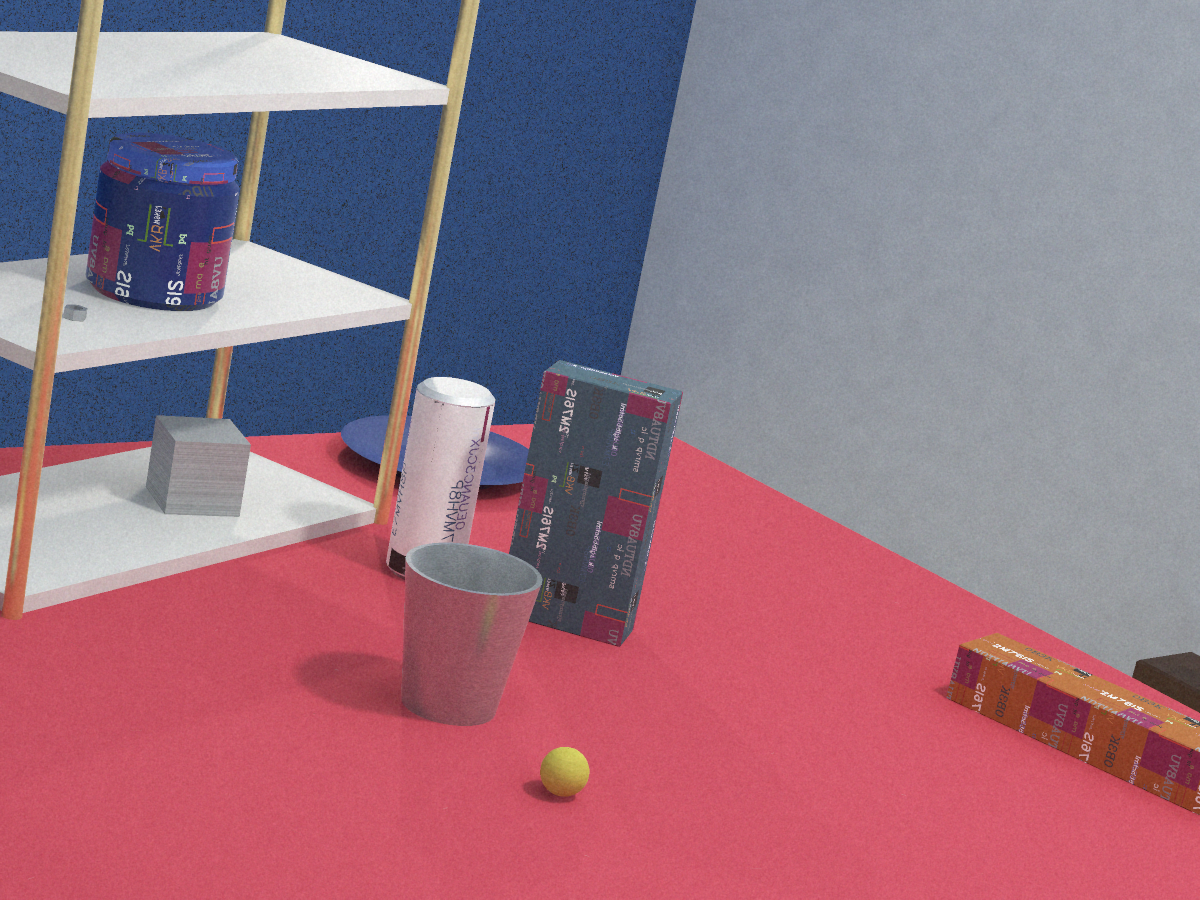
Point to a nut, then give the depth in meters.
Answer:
(75,312), 1.514 meters

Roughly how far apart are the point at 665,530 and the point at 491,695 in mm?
443

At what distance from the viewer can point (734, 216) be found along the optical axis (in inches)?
192.16

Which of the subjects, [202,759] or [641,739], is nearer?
[202,759]

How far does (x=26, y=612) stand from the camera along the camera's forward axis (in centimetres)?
149.0

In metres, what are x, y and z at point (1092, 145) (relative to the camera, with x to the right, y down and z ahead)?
(0.857, -0.530, 4.289)

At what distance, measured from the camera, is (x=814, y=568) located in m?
1.856

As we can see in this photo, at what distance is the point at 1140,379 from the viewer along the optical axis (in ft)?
13.965

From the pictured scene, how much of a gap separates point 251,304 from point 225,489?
0.133 m

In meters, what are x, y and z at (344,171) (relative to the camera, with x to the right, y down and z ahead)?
(-0.458, -0.499, 4.422)

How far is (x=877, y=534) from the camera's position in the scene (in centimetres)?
468.8

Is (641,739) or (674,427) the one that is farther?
(674,427)

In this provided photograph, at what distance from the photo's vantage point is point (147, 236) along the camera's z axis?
1.556 m

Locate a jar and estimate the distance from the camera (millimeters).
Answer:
(163,222), 1554 millimeters

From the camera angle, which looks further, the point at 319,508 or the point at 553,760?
the point at 319,508

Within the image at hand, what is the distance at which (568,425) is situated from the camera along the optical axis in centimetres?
159.6

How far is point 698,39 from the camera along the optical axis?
4.913 metres

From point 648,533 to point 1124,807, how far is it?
0.349m

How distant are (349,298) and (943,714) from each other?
492 mm
